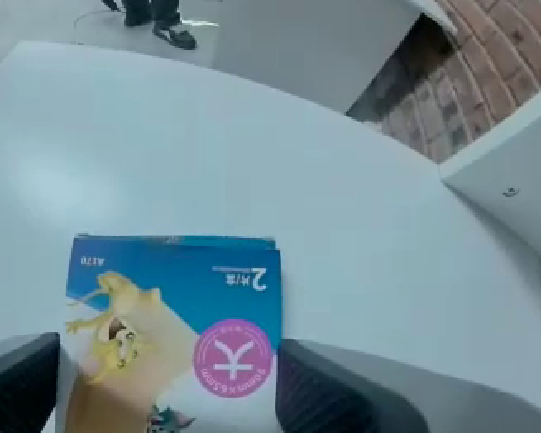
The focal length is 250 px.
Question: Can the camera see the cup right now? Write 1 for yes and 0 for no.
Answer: 0

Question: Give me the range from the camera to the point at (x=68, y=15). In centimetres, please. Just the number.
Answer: 101

